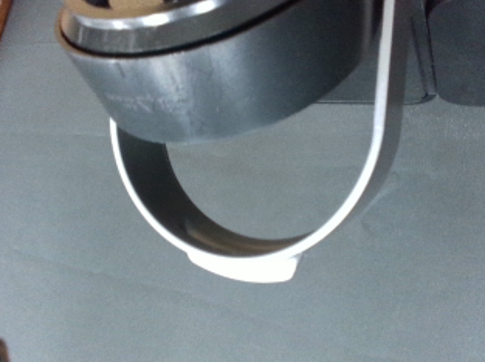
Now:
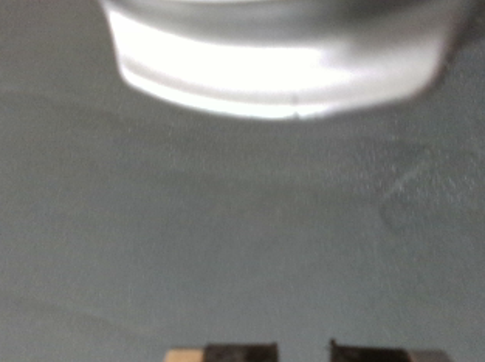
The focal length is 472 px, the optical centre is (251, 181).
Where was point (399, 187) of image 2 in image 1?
[374, 203]
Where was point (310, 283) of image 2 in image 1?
[316, 271]
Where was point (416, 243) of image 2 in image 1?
[385, 243]
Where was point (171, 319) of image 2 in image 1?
[228, 295]
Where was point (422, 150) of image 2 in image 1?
[391, 174]
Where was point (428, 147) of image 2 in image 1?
[395, 172]
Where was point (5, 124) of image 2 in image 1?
[100, 159]
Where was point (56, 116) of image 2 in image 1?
hidden
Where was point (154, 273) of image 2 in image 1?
hidden
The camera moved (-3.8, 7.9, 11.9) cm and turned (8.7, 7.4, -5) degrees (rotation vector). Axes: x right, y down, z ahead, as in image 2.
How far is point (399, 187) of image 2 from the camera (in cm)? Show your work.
In image 1: (374, 203)
Lens distortion: small
Corrected for the turn = (374, 203) rotated by (-8.7, -7.4, 5) degrees = (307, 283)
Shift in y = 283 - 187 = 96 px
Pixels from centre = 283 - 181 = 102 px
Depth = (focal length * move down - pixels from centre * move ahead) / shift = (472 * 7.9 - 102 * 11.9) / 96 = (3728.8 - 1213.8) / 96 = 2515 / 96 = 26.2 cm
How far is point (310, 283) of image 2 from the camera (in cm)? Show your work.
In image 1: (316, 271)
Lens distortion: small
Corrected for the turn = (316, 271) rotated by (-8.7, -7.4, 5) degrees = (244, 350)
Shift in y = 350 - 283 = 67 px
Pixels from centre = 350 - 181 = 169 px
Depth = (focal length * move down - pixels from centre * move ahead) / shift = (472 * 7.9 - 169 * 11.9) / 67 = (3728.8 - 2011.1) / 67 = 1717.7 / 67 = 25.6 cm
